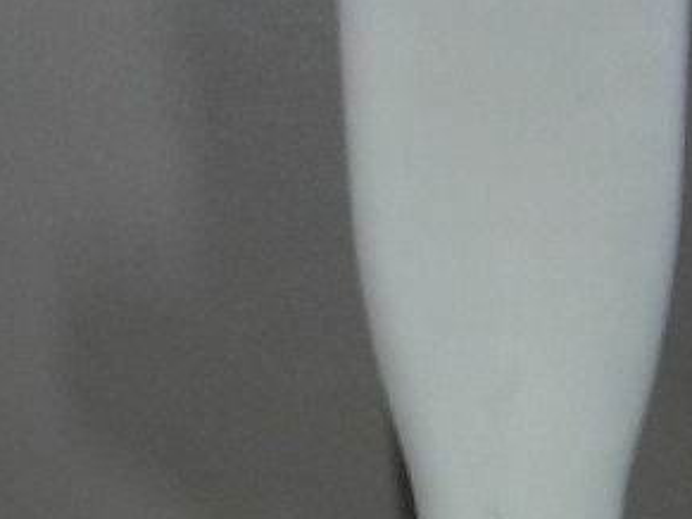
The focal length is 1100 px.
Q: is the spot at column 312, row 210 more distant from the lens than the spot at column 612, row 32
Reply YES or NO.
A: YES.
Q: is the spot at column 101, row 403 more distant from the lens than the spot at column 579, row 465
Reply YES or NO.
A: YES.
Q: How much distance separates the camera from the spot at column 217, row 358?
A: Roughly 215 mm.
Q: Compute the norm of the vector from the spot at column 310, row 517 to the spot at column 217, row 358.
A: Roughly 36 mm.
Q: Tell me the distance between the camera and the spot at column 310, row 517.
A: Roughly 216 mm.
